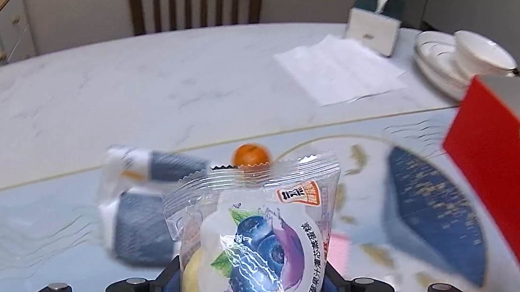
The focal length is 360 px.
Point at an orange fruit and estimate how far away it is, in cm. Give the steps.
Location: (249, 154)
Edge pixels: (233, 155), (268, 153)
Size in pixels = √((268 − 233)² + (155 − 153)²) = 35 px
Actual size ≈ 3.3 cm
Depth = focal length × actual size / size in pixels = 360 × 3.3 / 35 = 33.9 cm
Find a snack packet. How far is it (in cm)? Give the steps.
Location: (252, 229)
Edge pixels: (180, 262), (326, 257)
Size in pixels = √((326 − 180)² + (262 − 257)²) = 146 px
Actual size ≈ 5.2 cm
Depth = focal length × actual size / size in pixels = 360 × 5.2 / 146 = 12.8 cm
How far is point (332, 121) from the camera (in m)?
0.428
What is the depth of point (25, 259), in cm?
27.1
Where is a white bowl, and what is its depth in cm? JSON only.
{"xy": [500, 62], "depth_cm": 45.8}
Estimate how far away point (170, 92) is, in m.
0.449
